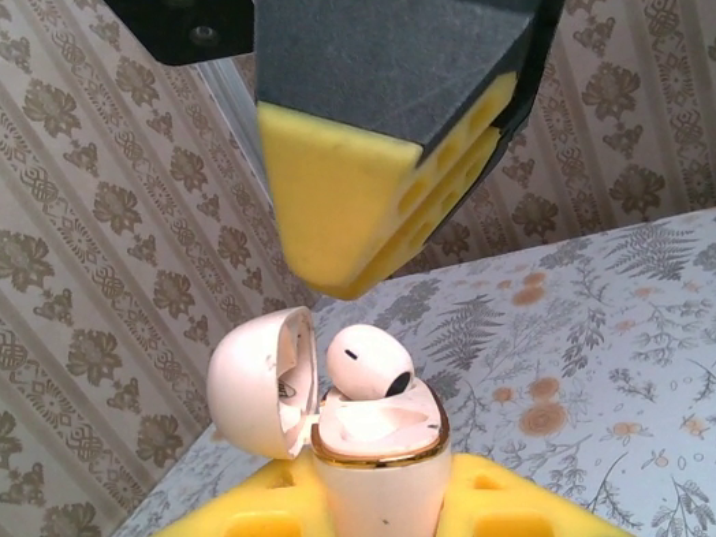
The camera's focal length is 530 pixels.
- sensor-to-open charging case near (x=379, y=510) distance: 7.2 centimeters.
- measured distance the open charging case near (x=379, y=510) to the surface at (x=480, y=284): 65.8 centimeters.
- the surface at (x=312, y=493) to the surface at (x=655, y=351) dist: 45.9 centimeters.
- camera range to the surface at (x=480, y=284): 71.0 centimeters.
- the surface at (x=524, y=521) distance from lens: 6.8 centimeters.
